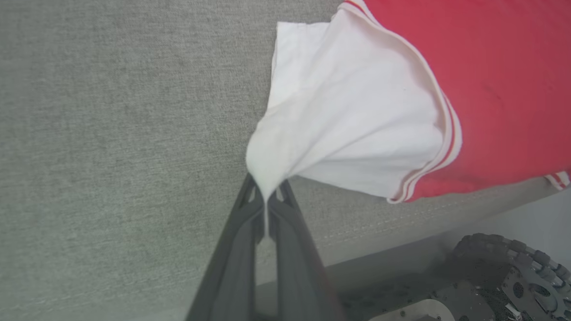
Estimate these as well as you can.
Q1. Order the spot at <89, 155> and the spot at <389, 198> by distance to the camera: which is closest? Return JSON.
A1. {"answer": "spot at <89, 155>"}

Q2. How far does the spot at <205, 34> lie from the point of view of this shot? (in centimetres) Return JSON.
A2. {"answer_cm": 14.4}

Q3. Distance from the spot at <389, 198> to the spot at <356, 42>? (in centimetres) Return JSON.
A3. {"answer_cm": 11.1}

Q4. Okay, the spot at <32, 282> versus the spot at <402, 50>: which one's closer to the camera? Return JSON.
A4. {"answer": "spot at <32, 282>"}

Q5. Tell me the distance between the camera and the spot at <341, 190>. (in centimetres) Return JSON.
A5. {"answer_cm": 16.5}

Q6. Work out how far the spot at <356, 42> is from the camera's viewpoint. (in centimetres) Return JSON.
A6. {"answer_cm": 16.3}

